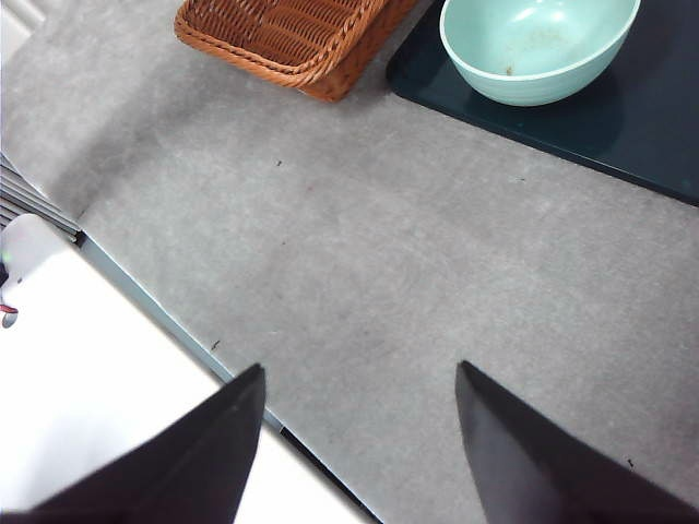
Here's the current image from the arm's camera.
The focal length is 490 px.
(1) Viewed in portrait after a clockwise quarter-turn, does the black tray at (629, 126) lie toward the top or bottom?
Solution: bottom
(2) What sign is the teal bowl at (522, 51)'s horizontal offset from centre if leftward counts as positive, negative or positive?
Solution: negative
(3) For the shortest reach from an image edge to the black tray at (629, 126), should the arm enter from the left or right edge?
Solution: right
